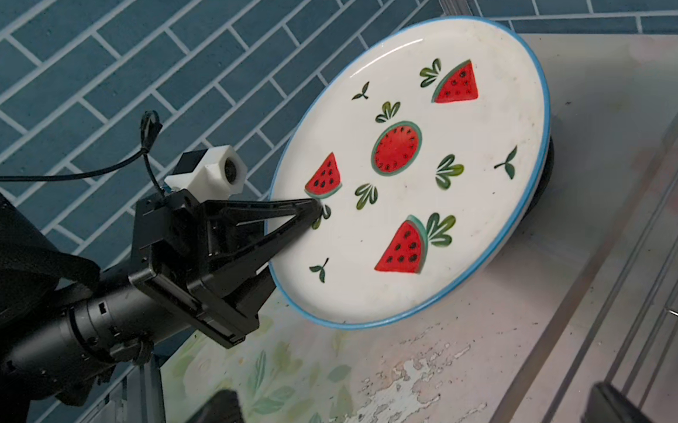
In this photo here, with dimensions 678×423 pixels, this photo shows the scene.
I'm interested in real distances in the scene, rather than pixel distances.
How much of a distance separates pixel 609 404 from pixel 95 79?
1.953 ft

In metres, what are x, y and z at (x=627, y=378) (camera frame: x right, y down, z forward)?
(0.200, 0.109, 0.251)

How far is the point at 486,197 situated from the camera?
0.610 ft

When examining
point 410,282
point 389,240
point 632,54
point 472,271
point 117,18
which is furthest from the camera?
point 117,18

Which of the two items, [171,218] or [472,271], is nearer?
[472,271]

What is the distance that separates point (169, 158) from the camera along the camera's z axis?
23.14 inches

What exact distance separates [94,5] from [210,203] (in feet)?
1.225

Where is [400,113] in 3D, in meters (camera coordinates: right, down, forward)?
(0.042, -0.061, 0.254)

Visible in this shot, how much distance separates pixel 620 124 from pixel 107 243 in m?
0.648

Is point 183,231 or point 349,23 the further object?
point 349,23

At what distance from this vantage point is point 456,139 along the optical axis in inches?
8.48

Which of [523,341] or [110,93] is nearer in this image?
[523,341]

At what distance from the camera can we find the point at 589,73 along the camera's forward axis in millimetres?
436

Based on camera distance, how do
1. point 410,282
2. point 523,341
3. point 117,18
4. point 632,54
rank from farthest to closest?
point 117,18 → point 632,54 → point 523,341 → point 410,282

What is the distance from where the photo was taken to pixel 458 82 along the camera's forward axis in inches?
9.01

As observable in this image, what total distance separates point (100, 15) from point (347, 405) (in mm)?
497

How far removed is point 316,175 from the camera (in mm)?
286

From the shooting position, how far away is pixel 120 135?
55.5cm

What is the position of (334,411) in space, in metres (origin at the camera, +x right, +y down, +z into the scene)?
(0.000, 0.175, 0.393)

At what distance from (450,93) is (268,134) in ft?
1.444

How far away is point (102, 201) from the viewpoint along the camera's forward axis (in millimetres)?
571

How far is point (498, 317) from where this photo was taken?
0.337 meters

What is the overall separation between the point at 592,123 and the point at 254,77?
1.508ft
